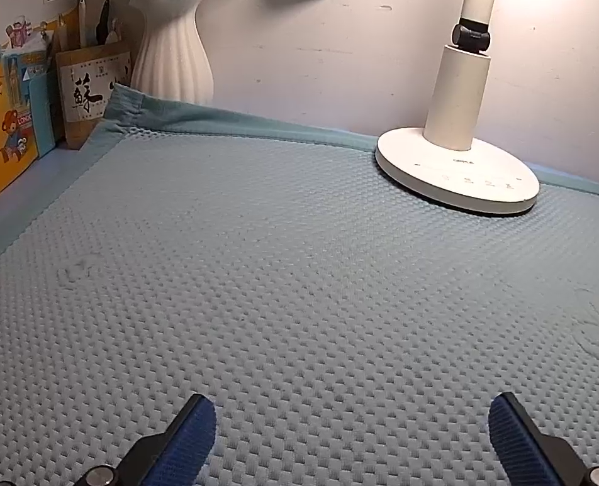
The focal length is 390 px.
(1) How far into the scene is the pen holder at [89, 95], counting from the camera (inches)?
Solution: approximately 14.6 in
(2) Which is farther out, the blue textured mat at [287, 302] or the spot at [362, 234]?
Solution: the spot at [362, 234]
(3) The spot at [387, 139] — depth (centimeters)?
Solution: approximately 35.0 cm
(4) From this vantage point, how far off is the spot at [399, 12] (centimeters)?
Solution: approximately 35.8 cm
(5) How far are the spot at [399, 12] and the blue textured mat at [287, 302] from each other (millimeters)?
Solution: approximately 345 mm
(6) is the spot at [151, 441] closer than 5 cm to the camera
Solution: no
